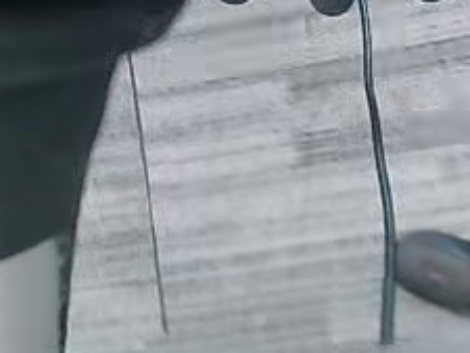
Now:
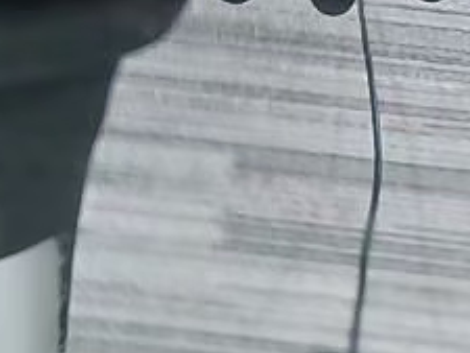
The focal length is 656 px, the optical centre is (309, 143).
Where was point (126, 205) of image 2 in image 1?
[202, 153]
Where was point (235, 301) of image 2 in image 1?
[323, 211]
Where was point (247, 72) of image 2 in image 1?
out of view
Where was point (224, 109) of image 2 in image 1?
[266, 39]
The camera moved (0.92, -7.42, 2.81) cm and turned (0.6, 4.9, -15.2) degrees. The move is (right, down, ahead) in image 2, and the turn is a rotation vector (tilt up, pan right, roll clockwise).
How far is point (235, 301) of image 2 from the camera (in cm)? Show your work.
Match in image 1: (323, 211)
Lens distortion: small
With the camera's turn undone = (323, 211) rotated by (-0.6, -4.9, 15.2) degrees = (248, 212)
Disparity in y = 212 - 301 = -89 px
Pixels from centre = 212 - 143 = 69 px
Depth = (focal length · move down - pixels from centre · move ahead) / disparity = (656 · (-7.42) - 69 · 2.81) / (-89) = (-4867.52 - 193.89) / (-89) = -5061.41 / (-89) = 56.9 cm
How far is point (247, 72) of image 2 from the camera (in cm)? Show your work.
Match in image 1: out of view, so can't triangulate
Depth by eye ≈ 57.3 cm
